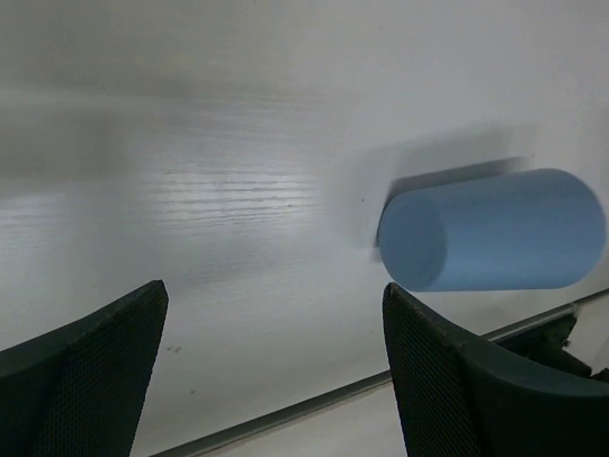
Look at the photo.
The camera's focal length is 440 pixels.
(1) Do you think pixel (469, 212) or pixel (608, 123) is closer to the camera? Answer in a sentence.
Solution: Of pixel (469, 212) and pixel (608, 123), nearest the camera position is pixel (469, 212).
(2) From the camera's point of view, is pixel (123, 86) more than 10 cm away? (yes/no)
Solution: Yes.
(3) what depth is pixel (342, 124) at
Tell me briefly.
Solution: The camera depth at pixel (342, 124) is 23.7 cm.
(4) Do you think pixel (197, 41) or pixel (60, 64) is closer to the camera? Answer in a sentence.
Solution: Out of pixel (197, 41) and pixel (60, 64), closest to the camera is pixel (60, 64).
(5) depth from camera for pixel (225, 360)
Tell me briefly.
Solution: Pixel (225, 360) appears at a camera distance of 26.5 cm.
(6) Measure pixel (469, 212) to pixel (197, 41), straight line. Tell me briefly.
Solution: The 3D distance between pixel (469, 212) and pixel (197, 41) comes to 17.0 cm.
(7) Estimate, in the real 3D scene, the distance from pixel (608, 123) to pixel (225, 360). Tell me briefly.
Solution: As the crow flies, pixel (608, 123) to pixel (225, 360) is 39.6 cm.
